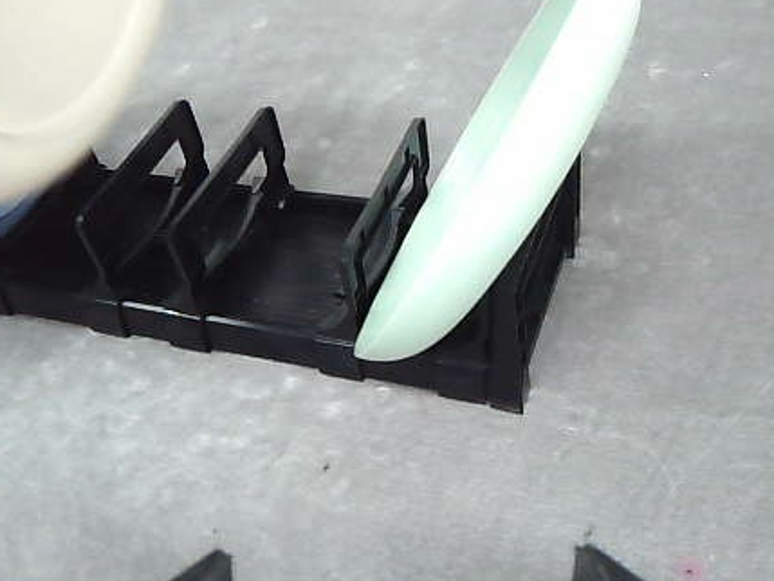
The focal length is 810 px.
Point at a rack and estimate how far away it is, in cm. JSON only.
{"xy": [197, 260], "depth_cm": 39.3}
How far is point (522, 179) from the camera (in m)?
0.257
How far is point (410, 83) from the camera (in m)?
0.555
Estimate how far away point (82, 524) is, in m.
0.365
